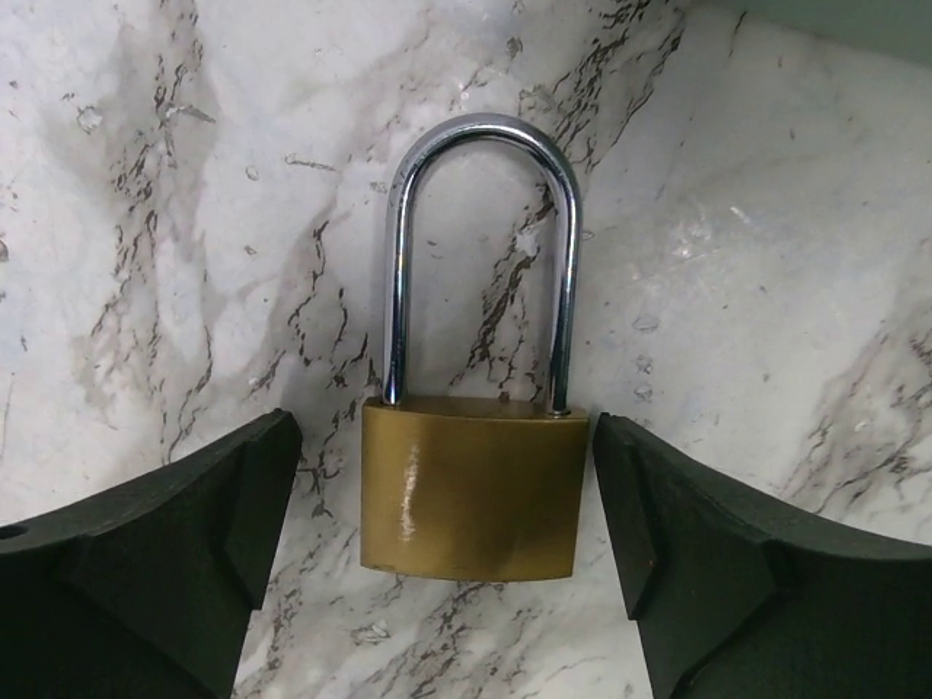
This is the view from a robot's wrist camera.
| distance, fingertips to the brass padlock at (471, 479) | 16 mm |
